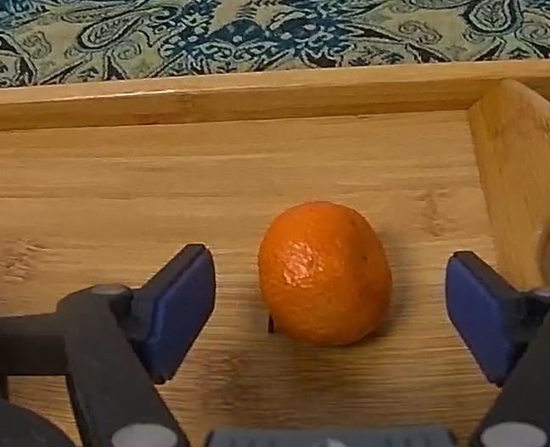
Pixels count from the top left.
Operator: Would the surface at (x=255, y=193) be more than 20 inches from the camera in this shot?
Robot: nope
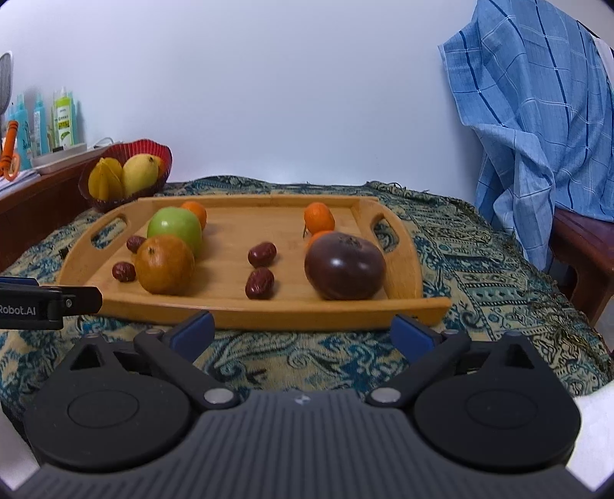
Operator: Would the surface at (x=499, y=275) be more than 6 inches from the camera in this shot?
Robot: yep
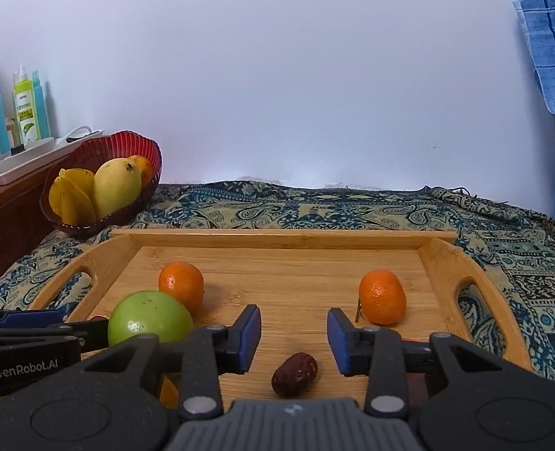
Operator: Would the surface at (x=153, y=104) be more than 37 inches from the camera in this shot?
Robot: nope
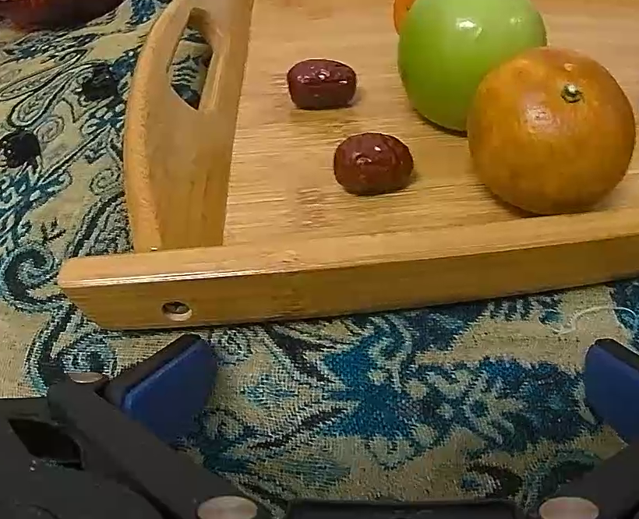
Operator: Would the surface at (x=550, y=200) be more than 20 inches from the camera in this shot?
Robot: nope
